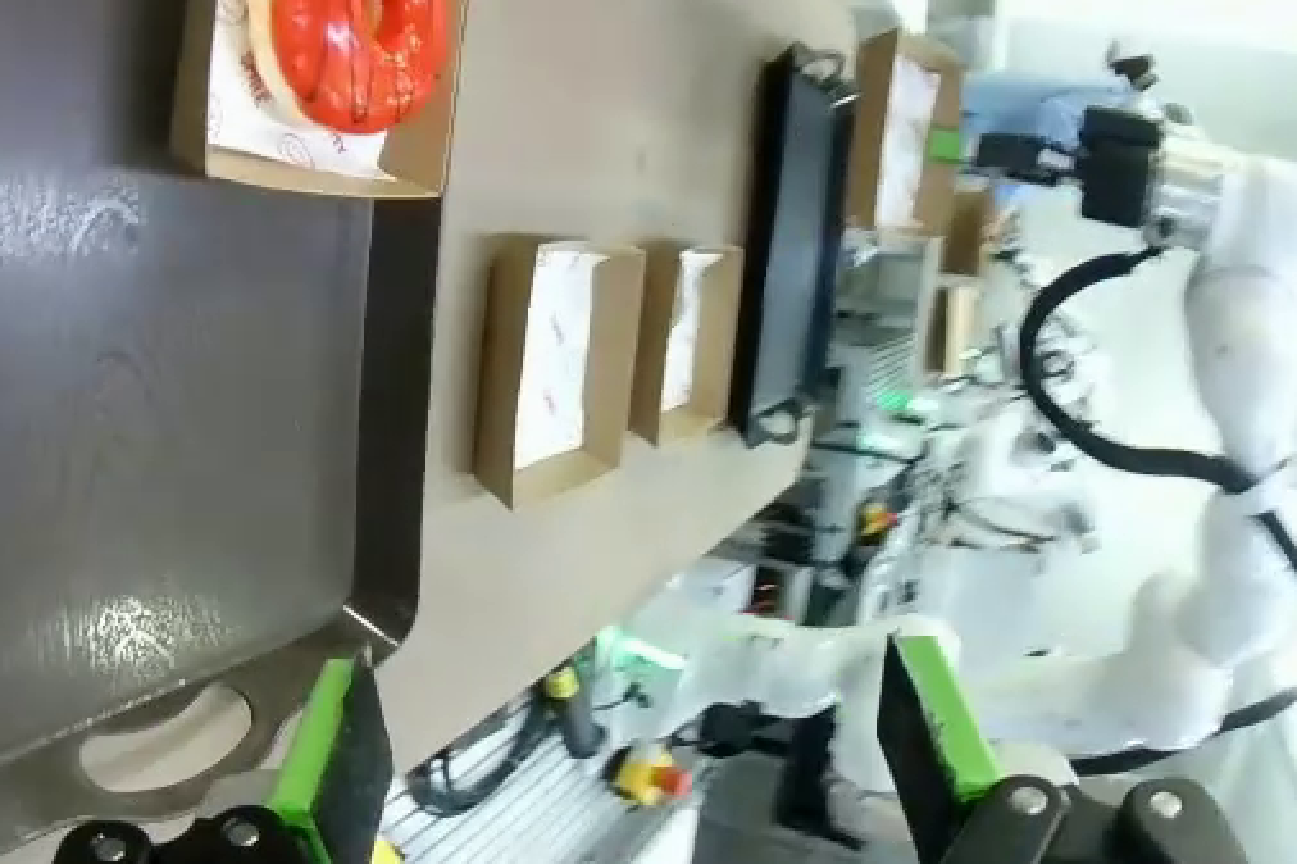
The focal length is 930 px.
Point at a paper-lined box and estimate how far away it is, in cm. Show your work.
Position in the image: (565, 298)
Endpoints: (542, 499), (571, 242)
Span in pixels = √((571 − 542)² + (499 − 242)²) = 259 px
Actual span ≈ 15.4 cm
Distance from the camera = focal length × actual span ÷ span in pixels = 930 × 15.4 ÷ 259 = 55.3 cm
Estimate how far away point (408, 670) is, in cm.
47.3
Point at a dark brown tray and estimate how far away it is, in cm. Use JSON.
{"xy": [139, 380], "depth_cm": 29.4}
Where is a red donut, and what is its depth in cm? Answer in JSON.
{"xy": [349, 29], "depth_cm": 31.1}
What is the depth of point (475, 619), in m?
0.532
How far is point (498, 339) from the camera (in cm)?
49.4
